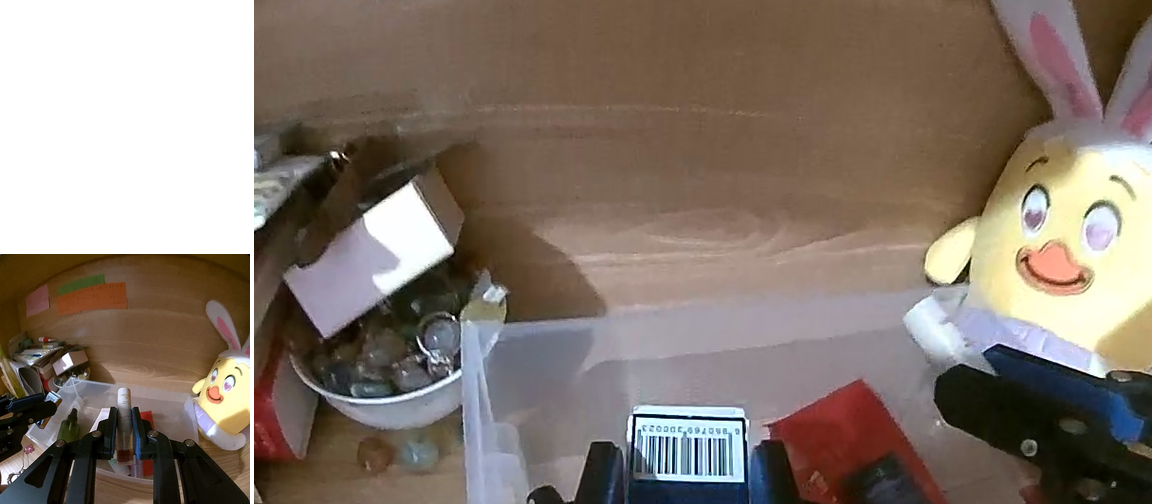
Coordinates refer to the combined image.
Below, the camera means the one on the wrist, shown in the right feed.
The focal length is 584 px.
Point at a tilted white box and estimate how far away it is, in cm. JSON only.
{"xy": [378, 252], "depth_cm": 20.8}
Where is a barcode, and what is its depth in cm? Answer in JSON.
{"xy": [687, 449], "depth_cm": 12.5}
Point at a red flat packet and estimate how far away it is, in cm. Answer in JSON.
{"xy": [843, 421], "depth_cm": 26.5}
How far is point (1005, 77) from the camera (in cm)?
31.0
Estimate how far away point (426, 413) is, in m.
0.229
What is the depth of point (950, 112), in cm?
31.9
